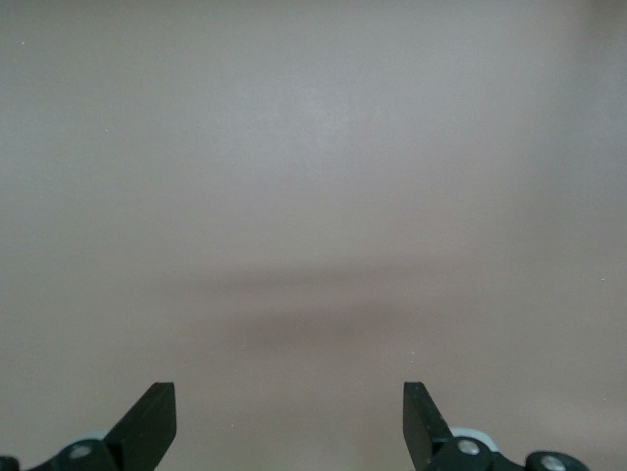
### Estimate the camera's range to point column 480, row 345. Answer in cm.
66.2

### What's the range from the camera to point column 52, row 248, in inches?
24.9

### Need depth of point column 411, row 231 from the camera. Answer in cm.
62.9

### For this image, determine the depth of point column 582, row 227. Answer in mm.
628

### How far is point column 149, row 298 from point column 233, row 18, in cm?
45.9

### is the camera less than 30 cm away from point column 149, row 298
no

